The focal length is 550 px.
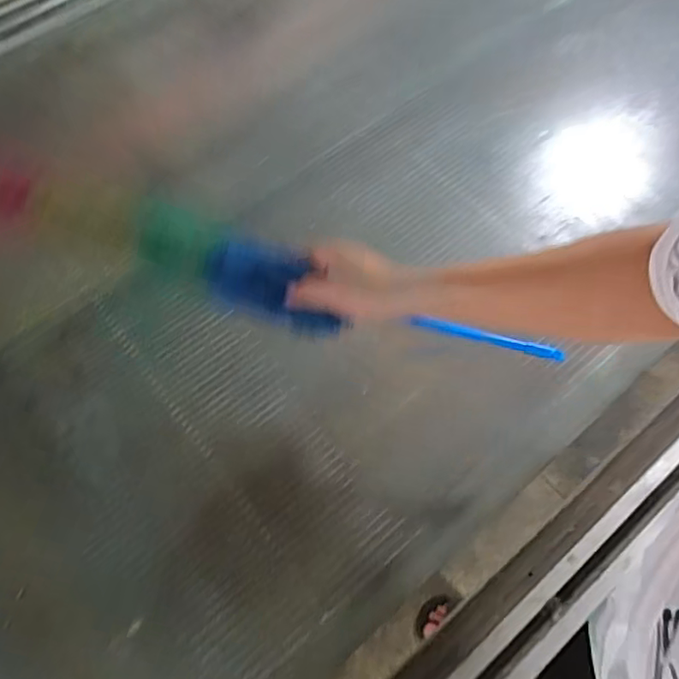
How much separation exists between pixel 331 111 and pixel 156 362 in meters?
0.647

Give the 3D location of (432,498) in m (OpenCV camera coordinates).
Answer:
(0.105, 0.180, 0.622)

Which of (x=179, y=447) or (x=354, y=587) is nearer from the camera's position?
(x=354, y=587)

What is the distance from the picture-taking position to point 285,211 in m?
0.785

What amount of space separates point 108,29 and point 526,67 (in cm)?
76.5

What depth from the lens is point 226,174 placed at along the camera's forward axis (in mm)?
774

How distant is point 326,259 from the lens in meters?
0.563

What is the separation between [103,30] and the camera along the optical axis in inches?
39.77

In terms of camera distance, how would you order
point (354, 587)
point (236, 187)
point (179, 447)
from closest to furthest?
point (354, 587) < point (179, 447) < point (236, 187)

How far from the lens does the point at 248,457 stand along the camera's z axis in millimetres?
648

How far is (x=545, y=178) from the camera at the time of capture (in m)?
0.823

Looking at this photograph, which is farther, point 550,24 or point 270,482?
point 550,24

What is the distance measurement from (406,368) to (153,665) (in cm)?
42.3

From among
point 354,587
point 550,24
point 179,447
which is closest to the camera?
point 354,587

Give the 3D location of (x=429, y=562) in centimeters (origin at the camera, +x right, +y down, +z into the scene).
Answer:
(9.8, 24.5, 60.3)

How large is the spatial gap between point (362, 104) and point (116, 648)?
3.141 ft

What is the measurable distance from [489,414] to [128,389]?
0.447 meters

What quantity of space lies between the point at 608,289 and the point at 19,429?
26.41 inches

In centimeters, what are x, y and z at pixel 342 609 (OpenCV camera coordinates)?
(0.3, 28.6, 58.1)

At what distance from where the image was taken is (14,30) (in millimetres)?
986

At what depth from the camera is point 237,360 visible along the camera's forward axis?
70.3 centimetres

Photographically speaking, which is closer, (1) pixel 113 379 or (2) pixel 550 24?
(1) pixel 113 379

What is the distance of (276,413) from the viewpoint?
674mm
